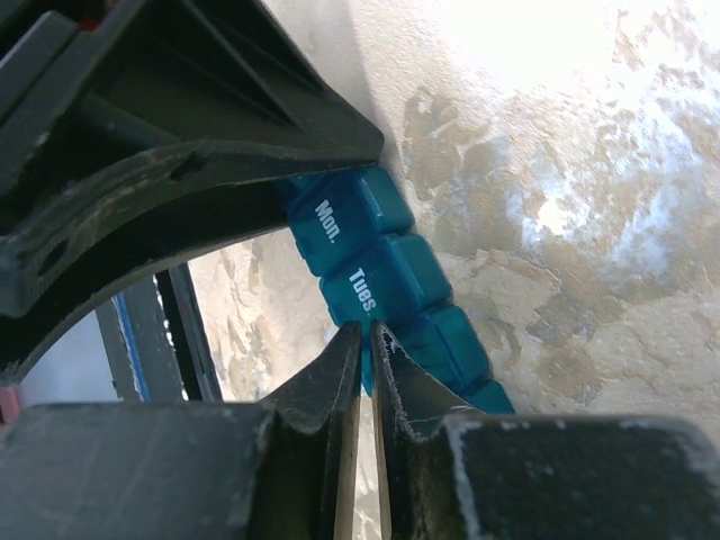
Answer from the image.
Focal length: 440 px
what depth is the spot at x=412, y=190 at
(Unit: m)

0.161 m

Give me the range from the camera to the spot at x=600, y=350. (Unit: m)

0.130 m

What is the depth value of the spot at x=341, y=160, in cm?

13.6 cm

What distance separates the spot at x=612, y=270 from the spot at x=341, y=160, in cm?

8.5 cm

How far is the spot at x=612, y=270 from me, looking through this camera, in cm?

12.4 cm

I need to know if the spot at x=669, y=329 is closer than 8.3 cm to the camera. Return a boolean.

False

